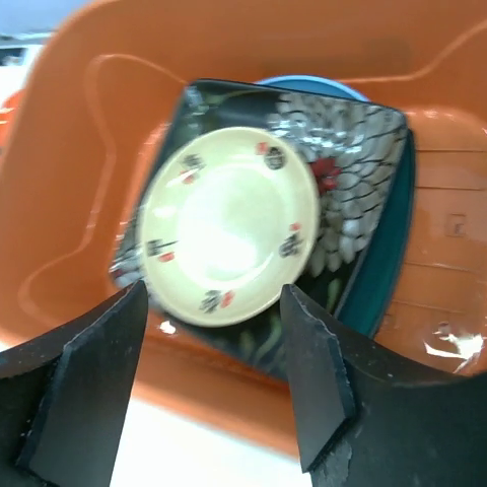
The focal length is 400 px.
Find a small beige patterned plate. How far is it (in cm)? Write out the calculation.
Location: (229, 224)
Opposite edges: (175, 316), (277, 137)
Apparent size = sqrt((277 - 175)**2 + (316 - 137)**2) = 206 px
Physical size ~ 15.3 cm
Distance = focal length * physical size / apparent size = 400 * 15.3 / 206 = 29.7 cm
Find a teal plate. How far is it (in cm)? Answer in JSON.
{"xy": [394, 255], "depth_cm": 24.6}
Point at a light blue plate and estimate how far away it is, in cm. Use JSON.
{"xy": [310, 86], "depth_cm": 29.8}
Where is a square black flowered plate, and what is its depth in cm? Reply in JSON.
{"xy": [356, 142], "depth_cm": 26.8}
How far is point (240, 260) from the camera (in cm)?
29.6
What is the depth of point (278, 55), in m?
0.321
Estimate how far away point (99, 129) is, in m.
0.391
